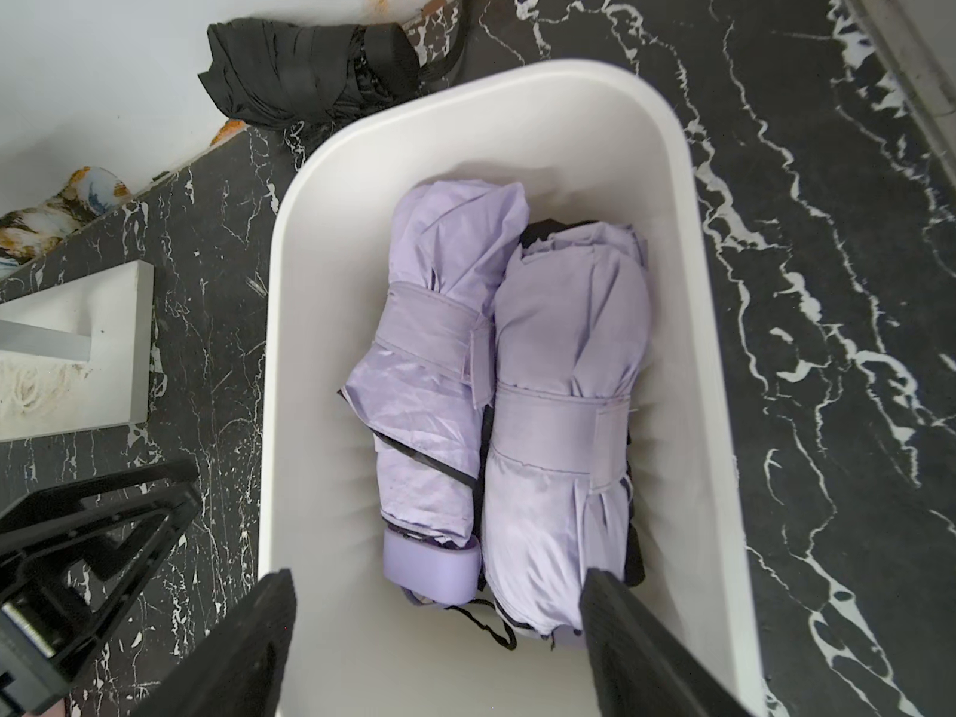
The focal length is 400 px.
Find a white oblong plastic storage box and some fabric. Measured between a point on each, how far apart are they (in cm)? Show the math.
White oblong plastic storage box: pixel (565, 125), depth ~ 16.5 cm
Fabric: pixel (573, 305), depth ~ 14.8 cm
Offset across the image ~ 7.1 cm
Depth offset = 16.5 - 14.8 = 1.7 cm
Distance = sqrt(offset across the image**2 + depth offset**2) = sqrt(7.1**2 + 1.7**2) = 7.3 cm
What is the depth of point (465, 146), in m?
0.179
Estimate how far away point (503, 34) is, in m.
0.318
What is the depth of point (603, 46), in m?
0.288
